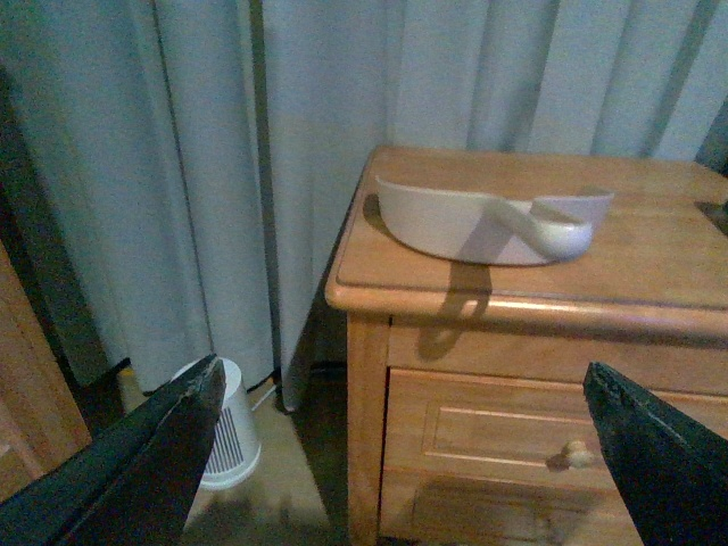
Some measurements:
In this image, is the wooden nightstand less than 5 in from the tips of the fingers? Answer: no
